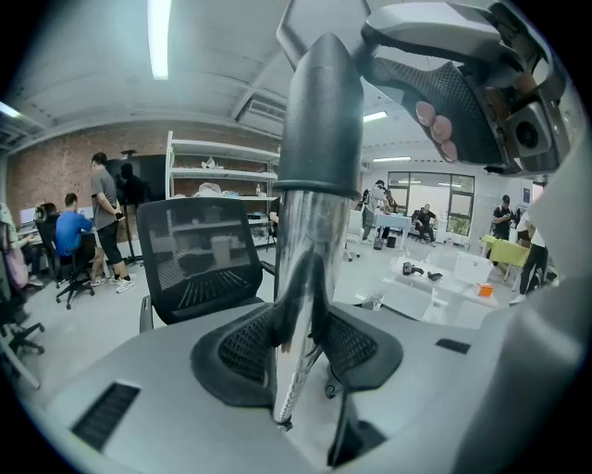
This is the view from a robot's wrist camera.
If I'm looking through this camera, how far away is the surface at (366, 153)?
The surface at (366, 153) sits about 446.7 cm away.
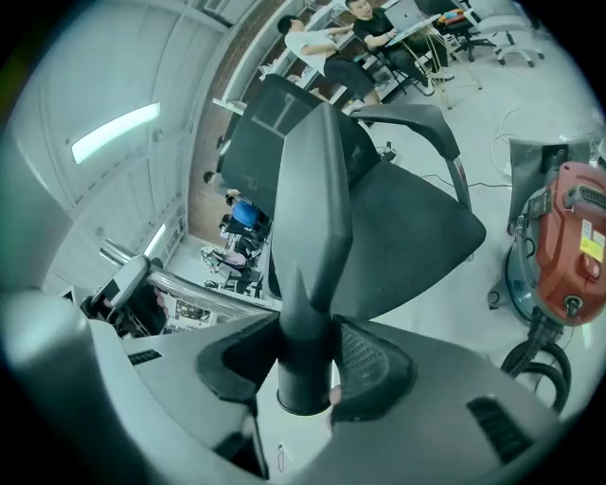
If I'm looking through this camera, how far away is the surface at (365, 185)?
The surface at (365, 185) sits about 51.0 cm away.
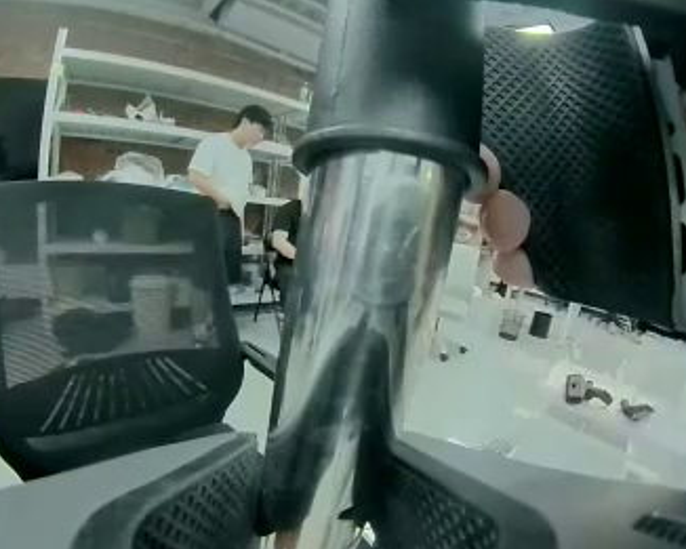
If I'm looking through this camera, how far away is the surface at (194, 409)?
The surface at (194, 409) sits about 60.8 cm away.
